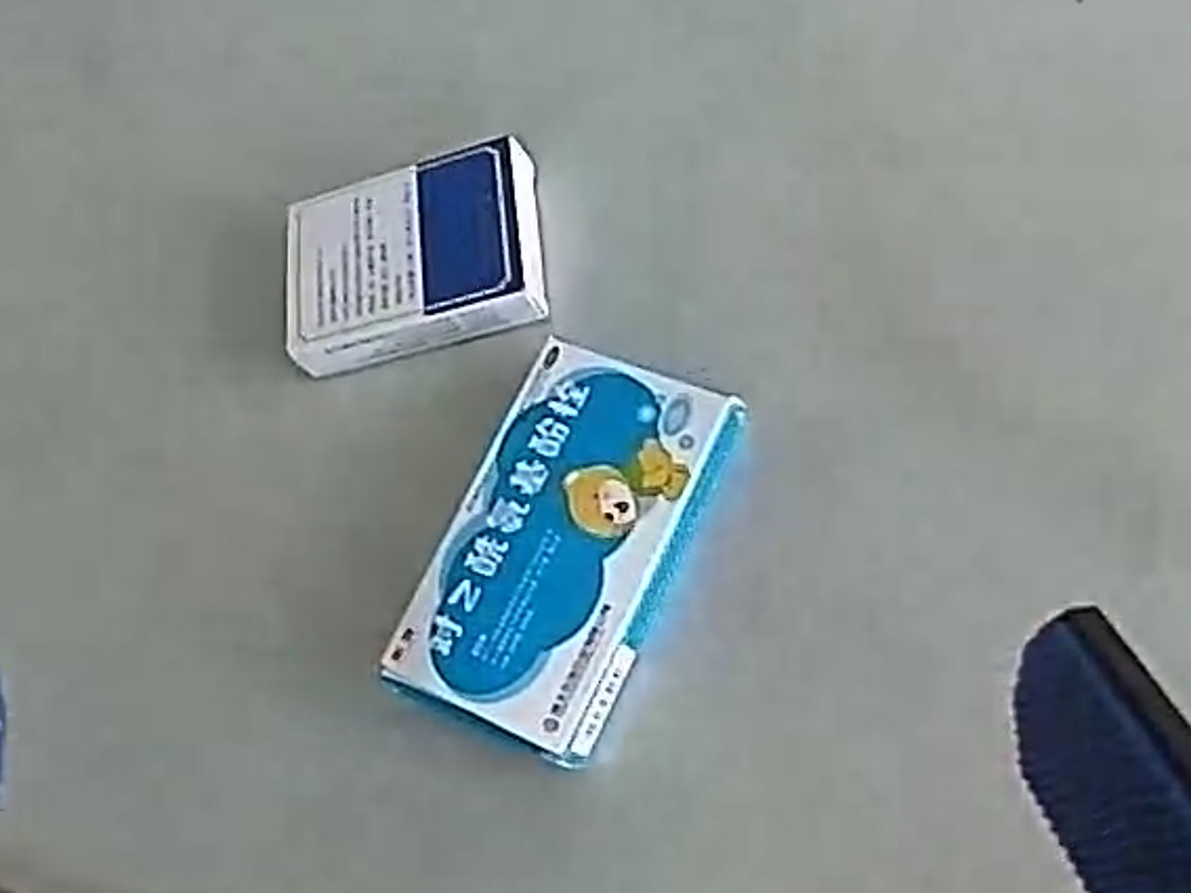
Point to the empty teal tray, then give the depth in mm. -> can't see any empty teal tray
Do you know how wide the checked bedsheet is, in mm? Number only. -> not in this picture
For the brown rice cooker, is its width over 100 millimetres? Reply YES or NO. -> not visible
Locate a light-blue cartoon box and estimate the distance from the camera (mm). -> x=563, y=547, 353 millimetres
